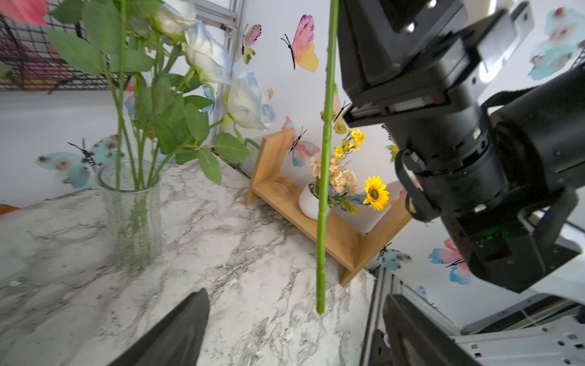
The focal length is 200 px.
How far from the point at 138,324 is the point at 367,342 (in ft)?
1.532

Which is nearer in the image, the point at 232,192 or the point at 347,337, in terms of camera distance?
the point at 347,337

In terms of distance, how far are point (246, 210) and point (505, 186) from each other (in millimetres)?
568

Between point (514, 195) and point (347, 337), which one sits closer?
point (514, 195)

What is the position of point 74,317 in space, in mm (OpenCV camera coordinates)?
(-344, 190, 318)

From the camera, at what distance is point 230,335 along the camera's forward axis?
38.2cm

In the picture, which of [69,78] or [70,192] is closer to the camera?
[69,78]

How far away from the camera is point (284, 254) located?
56.2cm

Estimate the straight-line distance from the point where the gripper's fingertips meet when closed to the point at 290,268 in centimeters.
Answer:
46.8

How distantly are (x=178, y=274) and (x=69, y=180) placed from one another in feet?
1.028

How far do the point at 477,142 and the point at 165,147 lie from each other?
34.4 cm

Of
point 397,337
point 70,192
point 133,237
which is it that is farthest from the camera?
point 70,192

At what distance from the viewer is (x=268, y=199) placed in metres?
0.579

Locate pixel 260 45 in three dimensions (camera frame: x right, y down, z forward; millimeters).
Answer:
(-99, -381, 593)

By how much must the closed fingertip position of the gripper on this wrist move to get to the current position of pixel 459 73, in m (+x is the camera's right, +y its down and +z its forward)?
(0.073, -0.097, -0.004)

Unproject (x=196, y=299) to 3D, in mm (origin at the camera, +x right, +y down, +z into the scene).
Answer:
(-43, 46, 89)

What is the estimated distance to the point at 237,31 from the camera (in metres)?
0.591

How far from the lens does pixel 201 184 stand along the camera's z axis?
62.1 centimetres

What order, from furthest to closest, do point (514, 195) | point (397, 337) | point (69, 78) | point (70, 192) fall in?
point (70, 192) > point (69, 78) > point (514, 195) > point (397, 337)

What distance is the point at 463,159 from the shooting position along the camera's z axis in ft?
0.442

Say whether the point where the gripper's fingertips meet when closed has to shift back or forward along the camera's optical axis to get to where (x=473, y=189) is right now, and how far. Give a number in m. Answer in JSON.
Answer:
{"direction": "forward", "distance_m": 0.042}

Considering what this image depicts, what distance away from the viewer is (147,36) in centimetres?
26.2

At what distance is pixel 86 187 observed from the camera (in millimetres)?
479

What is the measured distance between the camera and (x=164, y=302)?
37.8 cm

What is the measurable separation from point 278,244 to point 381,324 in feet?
1.071

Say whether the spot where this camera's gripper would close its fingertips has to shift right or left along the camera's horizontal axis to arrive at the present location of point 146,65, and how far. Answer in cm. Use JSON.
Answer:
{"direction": "left", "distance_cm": 18.9}

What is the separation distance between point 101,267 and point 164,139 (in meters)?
0.280
